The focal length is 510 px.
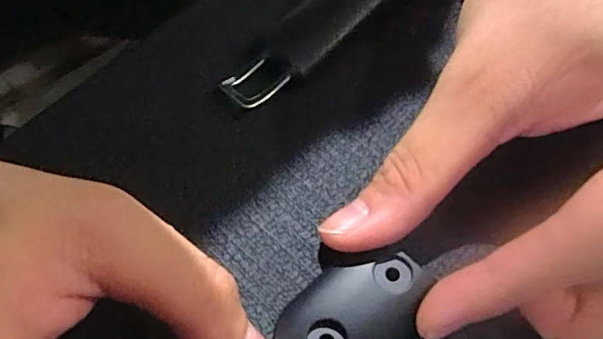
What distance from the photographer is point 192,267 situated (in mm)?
123

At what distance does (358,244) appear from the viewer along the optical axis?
14.7cm

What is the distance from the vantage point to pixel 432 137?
14.8cm

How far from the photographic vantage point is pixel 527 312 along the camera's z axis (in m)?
0.146

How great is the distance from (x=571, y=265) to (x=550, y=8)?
0.211 feet

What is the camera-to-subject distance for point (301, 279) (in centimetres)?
15.5

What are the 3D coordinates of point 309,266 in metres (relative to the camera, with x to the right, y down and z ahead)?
(0.002, 0.030, 0.158)

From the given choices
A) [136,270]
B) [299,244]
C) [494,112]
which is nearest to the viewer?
[136,270]

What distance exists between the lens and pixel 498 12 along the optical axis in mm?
143

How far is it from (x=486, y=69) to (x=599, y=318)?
0.228 feet

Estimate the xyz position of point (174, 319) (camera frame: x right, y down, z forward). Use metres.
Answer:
(-0.031, 0.036, 0.120)

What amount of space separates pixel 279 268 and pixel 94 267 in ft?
0.194

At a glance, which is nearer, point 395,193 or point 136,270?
point 136,270

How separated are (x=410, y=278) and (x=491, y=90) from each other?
2.19 inches

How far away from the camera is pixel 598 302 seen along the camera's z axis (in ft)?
0.444

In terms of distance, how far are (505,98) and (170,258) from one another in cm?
9.5

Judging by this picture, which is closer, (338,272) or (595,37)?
(595,37)

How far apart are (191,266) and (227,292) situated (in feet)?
0.038

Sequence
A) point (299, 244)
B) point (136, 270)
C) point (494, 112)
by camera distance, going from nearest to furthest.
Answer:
point (136, 270) → point (494, 112) → point (299, 244)

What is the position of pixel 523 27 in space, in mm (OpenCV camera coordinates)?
(57, -37, 140)

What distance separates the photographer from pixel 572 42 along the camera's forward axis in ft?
0.440

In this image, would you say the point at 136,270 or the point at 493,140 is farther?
the point at 493,140

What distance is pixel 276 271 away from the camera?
15.7 cm
